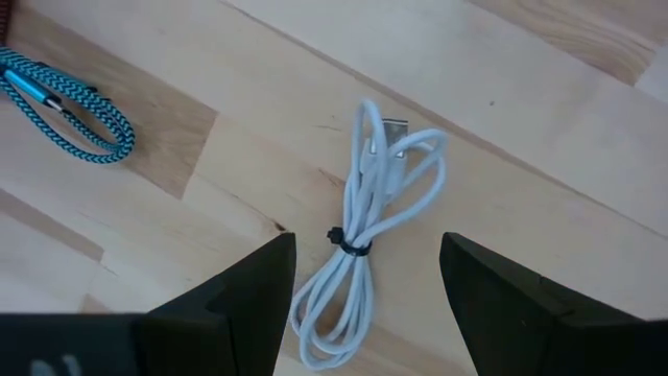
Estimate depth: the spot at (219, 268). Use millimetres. 163 millimetres
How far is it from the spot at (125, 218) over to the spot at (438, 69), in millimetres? 162 millimetres
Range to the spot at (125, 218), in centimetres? 16.5 centimetres
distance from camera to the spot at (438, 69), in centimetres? 13.8 centimetres
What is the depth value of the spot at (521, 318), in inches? 2.6 inches
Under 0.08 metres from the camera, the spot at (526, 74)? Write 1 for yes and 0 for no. 0
